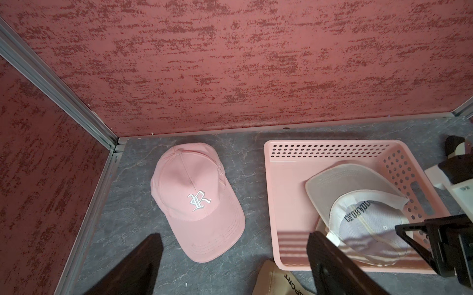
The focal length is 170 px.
To center on the white cap at x=358, y=203, the arm must translate right.
To center on the pink basket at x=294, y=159, the arm must translate right.
To center on the pink cap at x=193, y=193, the arm must translate left.
Depth-wise, along the approach, the pink cap at x=193, y=193 lies in front of the fingers by twenty-one centimetres.
In the pointing direction, the distance still to close between the jaws and the pink basket is thirty-four centimetres.
As far as I can tell, the white cap at x=358, y=203 is forty centimetres from the camera.
